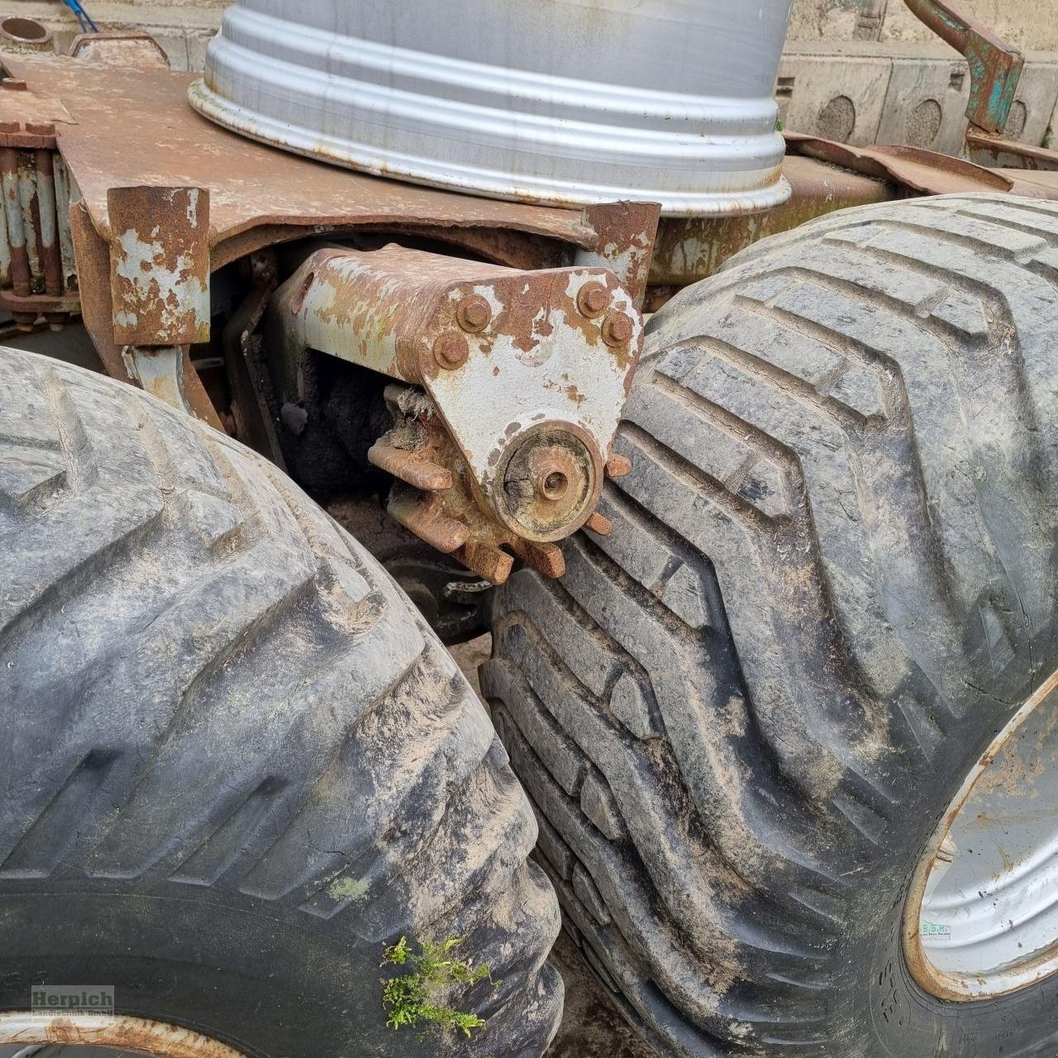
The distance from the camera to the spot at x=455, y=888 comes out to 1.4 m.
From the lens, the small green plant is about 1.4 m away.
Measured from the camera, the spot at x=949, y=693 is 1.6 m away.
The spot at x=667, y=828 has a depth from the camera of 1.6 m.
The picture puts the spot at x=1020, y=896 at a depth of 2.0 m.
